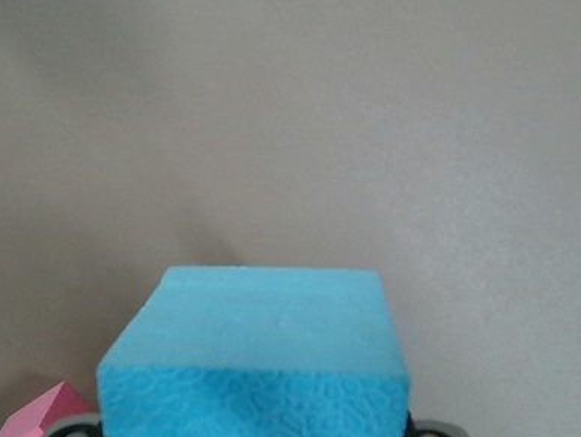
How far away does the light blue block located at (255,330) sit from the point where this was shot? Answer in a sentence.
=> In camera coordinates, the light blue block located at (255,330) has a depth of 12.2 centimetres.
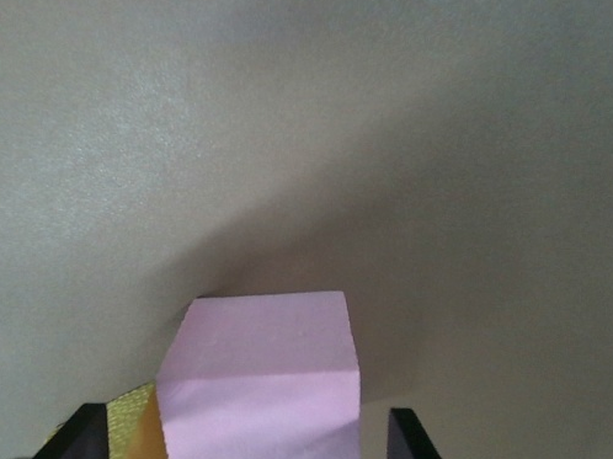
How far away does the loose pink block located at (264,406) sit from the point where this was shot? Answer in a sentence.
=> In camera coordinates, the loose pink block located at (264,406) has a depth of 14.4 centimetres.
